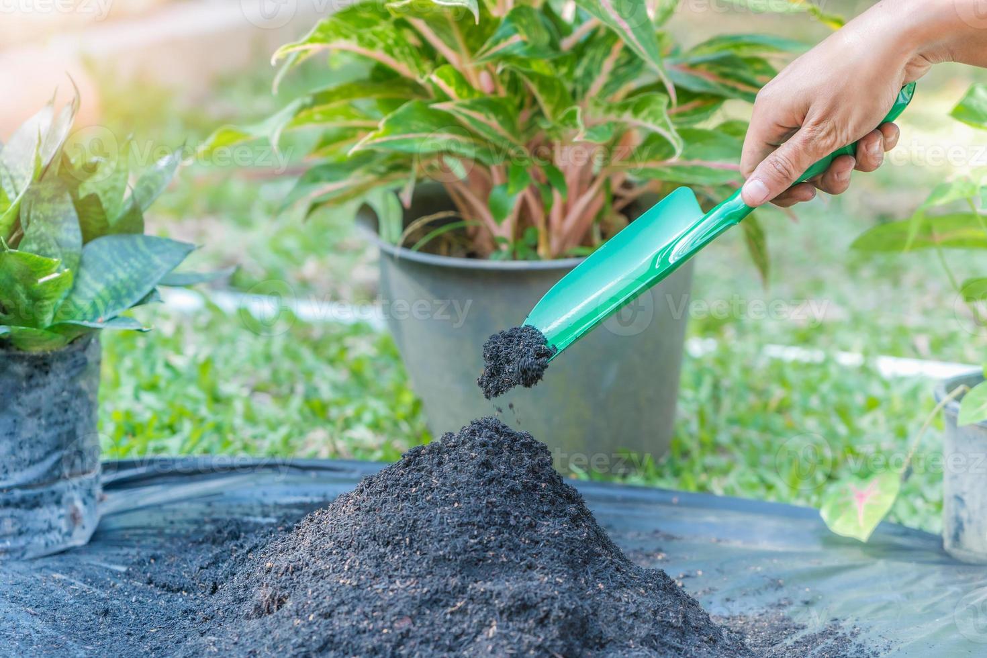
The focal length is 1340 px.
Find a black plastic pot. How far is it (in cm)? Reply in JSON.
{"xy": [573, 386], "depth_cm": 103.2}
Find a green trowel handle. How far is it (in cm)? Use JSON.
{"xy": [743, 210], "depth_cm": 83.1}
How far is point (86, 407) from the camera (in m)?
0.897
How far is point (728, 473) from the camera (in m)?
1.120
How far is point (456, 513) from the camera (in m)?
0.779
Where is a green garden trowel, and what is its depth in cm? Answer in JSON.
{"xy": [648, 256], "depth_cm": 85.6}
